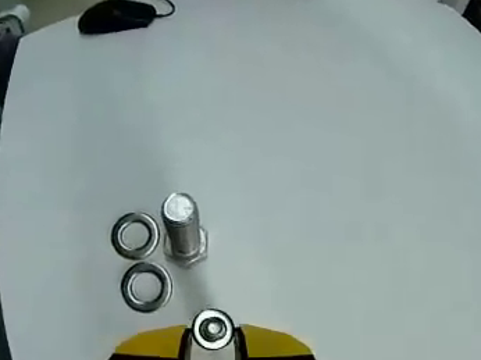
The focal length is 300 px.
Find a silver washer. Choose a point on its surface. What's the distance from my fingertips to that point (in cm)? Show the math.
Where the fingertips would meet: at (228, 319), depth ≈ 12.8 cm
Silver washer: at (134, 218), depth ≈ 21.6 cm
Forward = object depth - fingertip depth = 21.6 - 12.8 = 8.8 cm
Right of the fingertips ≈ -6.4 cm
Down from the fingertips ≈ -4.1 cm
Total distance = √(forward² + right² + down²) = √(8.8² + (-6.4)² + (-4.1)²) = 11.6 cm
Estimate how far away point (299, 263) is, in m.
0.20
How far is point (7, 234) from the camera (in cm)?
21.1
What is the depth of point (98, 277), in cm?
19.6
